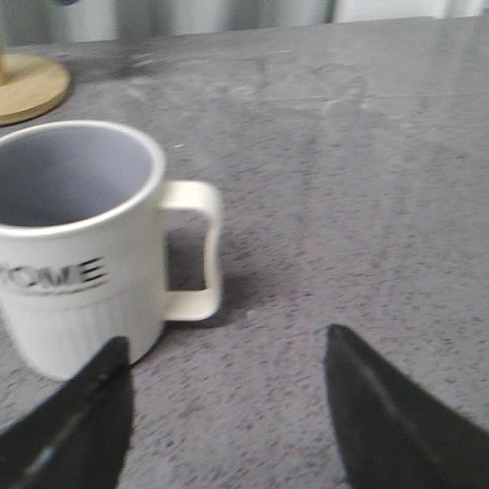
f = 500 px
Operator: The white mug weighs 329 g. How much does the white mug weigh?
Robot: 329 g
Operator: left or right of the gripper, the cup at (68, 246)? Reply in plain English.
Robot: Easy: left.
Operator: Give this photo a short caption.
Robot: White mug on a speckled grey countertop
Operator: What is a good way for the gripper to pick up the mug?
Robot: Close the jaws gently around the handle and keep the mug upright as it lifts.
Operator: Tool frame: the cup at (68, 246)'s up/down offset from the tool axis, in centimeters? Reply in plain English.
Robot: A correction of 0.9 cm up.
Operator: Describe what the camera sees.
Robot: A white mug with dark lettering and a handle on its right side stands on a speckled grey surface. Part of a round, light-brown base shows behind it at the upper left. Two dark, blurry gripper fingers reach in from the bottom of the view.
